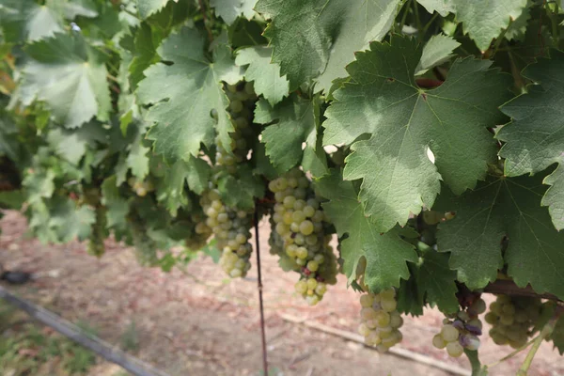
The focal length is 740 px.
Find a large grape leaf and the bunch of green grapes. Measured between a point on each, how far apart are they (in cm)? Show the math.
Large grape leaf: at (414, 128), depth: about 62.8 cm
Bunch of green grapes: at (303, 234), depth: about 81.7 cm
Gap across the image: about 13.6 cm
Depth gap = 81.7 - 62.8 = 18.9 cm
Total distance = sqrt(gap across the image^2 + depth gap^2) = sqrt(13.6^2 + 18.9^2) = 23.3 cm
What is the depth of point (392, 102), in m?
0.63
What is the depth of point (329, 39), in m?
0.65
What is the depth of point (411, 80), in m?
0.64
